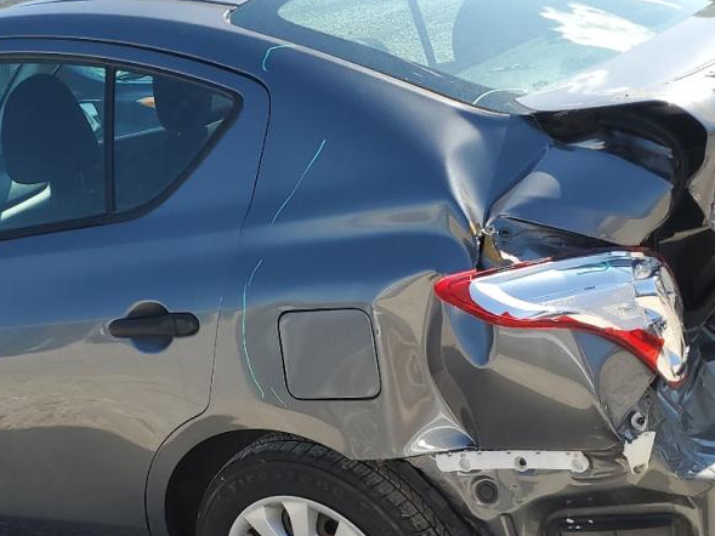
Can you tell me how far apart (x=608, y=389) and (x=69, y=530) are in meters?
1.69

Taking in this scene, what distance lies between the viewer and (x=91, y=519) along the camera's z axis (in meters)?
3.45

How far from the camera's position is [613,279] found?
2610 millimetres

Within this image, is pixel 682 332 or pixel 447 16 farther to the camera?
pixel 447 16

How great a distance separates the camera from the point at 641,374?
2602 mm

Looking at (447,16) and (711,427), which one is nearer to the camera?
(711,427)

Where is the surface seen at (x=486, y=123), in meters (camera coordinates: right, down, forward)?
(0.28, -0.31, 2.86)

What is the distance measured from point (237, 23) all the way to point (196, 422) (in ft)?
3.28

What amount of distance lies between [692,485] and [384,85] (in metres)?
1.11

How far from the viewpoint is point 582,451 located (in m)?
2.64

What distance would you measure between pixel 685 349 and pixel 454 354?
0.48 m

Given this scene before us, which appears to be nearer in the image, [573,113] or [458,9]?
[573,113]

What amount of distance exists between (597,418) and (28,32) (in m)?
1.91

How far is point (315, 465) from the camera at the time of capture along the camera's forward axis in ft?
9.57

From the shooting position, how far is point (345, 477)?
2.89m

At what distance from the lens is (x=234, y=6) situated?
3341mm

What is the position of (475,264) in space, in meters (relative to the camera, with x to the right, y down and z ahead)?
(0.24, 0.00, 2.68)

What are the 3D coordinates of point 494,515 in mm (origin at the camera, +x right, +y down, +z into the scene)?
(297, 539, 2780)

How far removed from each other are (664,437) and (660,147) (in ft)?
1.98

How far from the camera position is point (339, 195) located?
288cm

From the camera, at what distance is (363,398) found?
2806 millimetres
